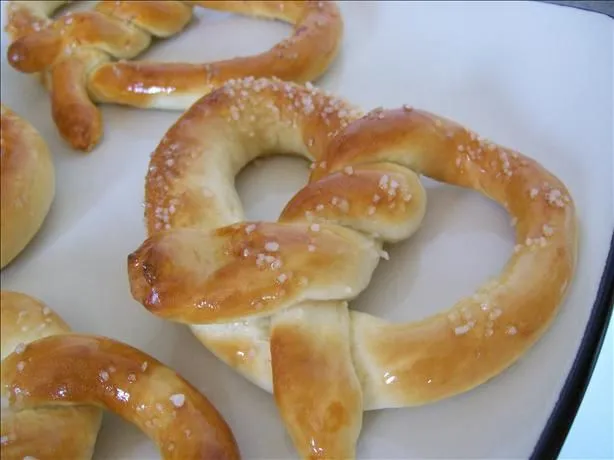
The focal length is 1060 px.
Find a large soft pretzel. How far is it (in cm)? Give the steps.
Location: (338, 255)
Edge pixels: (146, 210), (557, 303)
Apparent size = sqrt((557 - 146)^2 + (303 - 210)^2) = 421 px
Physical size: about 12.0 cm
Depth = focal length * physical size / apparent size = 1060 * 12.0 / 421 = 30.2 cm
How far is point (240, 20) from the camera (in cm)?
43.5
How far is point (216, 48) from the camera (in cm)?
42.5
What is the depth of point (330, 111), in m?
0.349
